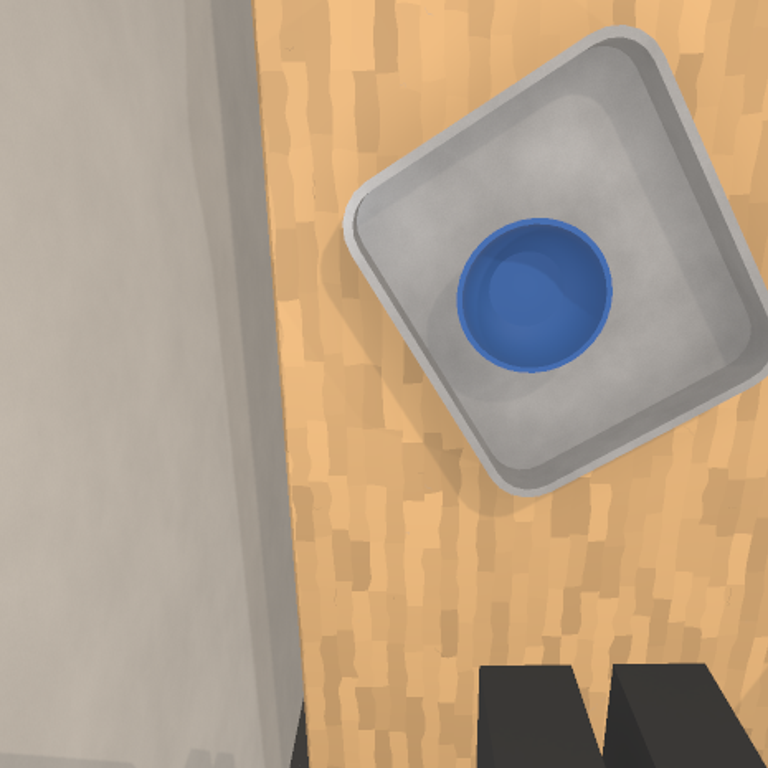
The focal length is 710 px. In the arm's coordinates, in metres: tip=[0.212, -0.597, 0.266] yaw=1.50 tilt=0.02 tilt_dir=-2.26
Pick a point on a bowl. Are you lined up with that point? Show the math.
Bowl: at (534, 294)
Going straight down, the gripper lands at: (462, 319)
Gap right in the image: about 0.043 m
Gap up in the image: about 0.008 m
Image right, in the arm's axes = (cos(yaw), sin(yaw)) = (cos(1.50), sin(1.50)) = (0.071, 0.997)
Image up, in the arm's axes = (-sin(yaw), cos(yaw)) = (-0.997, 0.071)
Move = gap right * image right + gap up * image up = 0.043 * (0.071, 0.997) + 0.008 * (-0.997, 0.071) = (-0.005, 0.043) m
New position = tip + move = (0.212, -0.597) + (-0.005, 0.043) = (0.207, -0.554) m
Length of the move = sqrt((-0.005)^2 + 0.043^2) = 0.043 m
Lined up (within 0.02 m)? 0.043 >= 0.02, so no
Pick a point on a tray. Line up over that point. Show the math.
Tray: at (648, 223)
Going straight down, the gripper lands at: (462, 319)
Gap right in the image: about 0.103 m
Gap up in the image: about 0.044 m
Image right, in the arm's axes = (cos(yaw), sin(yaw)) = (cos(1.50), sin(1.50)) = (0.071, 0.997)
Image up, in the arm's axes = (-sin(yaw), cos(yaw)) = (-0.997, 0.071)
Move = gap right * image right + gap up * image up = 0.103 * (0.071, 0.997) + 0.044 * (-0.997, 0.071) = (-0.037, 0.106) m
New position = tip + move = (0.212, -0.597) + (-0.037, 0.106) = (0.175, -0.491) m
Length of the move = sqrt((-0.037)^2 + 0.106^2) = 0.112 m
Lined up to begin with (within 0.02 m)? 0.112 >= 0.02, so no
